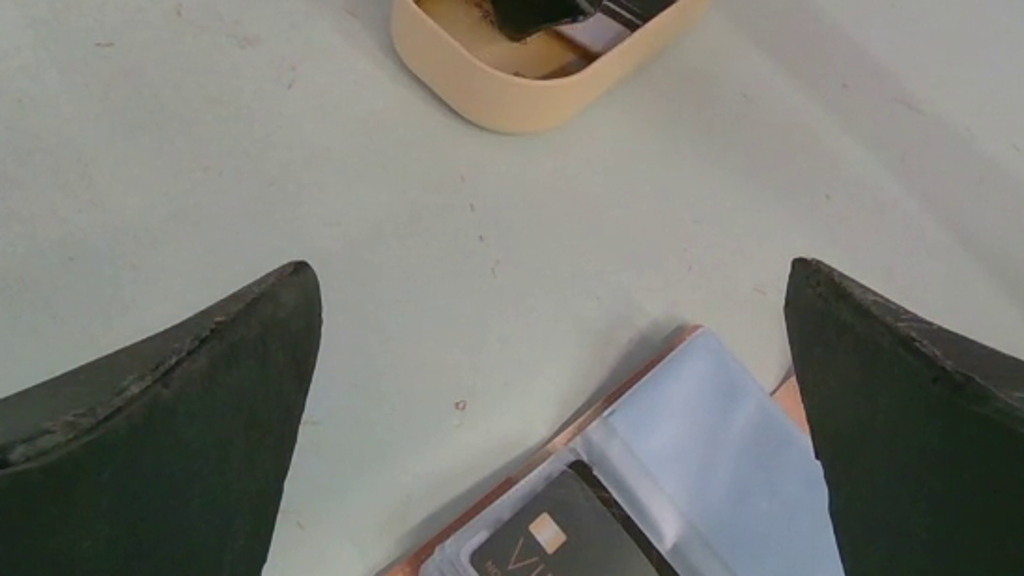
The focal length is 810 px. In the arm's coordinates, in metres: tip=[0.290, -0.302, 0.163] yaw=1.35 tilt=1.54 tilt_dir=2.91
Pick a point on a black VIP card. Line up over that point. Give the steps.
Black VIP card: pixel (570, 567)
Going straight down, the gripper lands at: (430, 508)
Offset right in the picture: about 0.044 m
Offset up in the picture: about -0.019 m
Picture right, in the arm's axes = (cos(yaw), sin(yaw)) = (cos(1.35), sin(1.35)) = (0.219, 0.976)
Picture up, in the arm's axes = (-sin(yaw), cos(yaw)) = (-0.976, 0.219)
Move = offset right * picture right + offset up * picture up = 0.044 * (0.219, 0.976) + (-0.019) * (-0.976, 0.219) = (0.028, 0.039) m
New position = tip + move = (0.290, -0.302) + (0.028, 0.039) = (0.318, -0.263) m
Distance to move = sqrt(0.028^2 + 0.039^2) = 0.048 m
Already lined up (within 0.02 m)? 0.048 >= 0.02, so no
